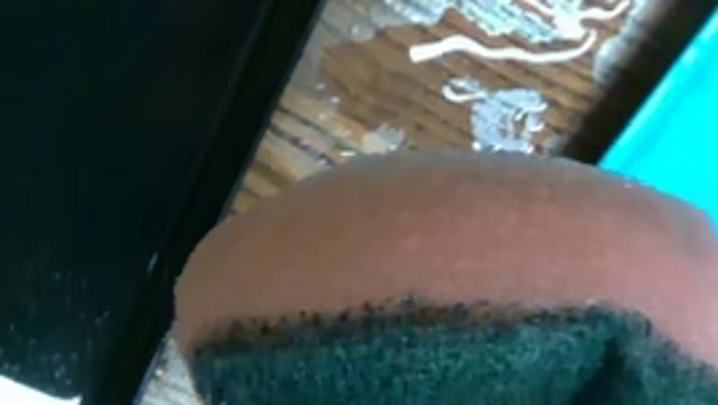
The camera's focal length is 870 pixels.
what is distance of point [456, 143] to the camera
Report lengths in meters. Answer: 0.206 meters
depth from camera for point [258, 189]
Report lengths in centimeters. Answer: 20.7 centimeters
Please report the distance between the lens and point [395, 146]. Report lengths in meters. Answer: 0.205 meters
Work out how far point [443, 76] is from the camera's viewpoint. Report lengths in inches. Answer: 7.9 inches
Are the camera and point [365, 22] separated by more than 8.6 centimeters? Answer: Yes
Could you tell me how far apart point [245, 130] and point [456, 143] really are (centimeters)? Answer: 4.9 centimeters
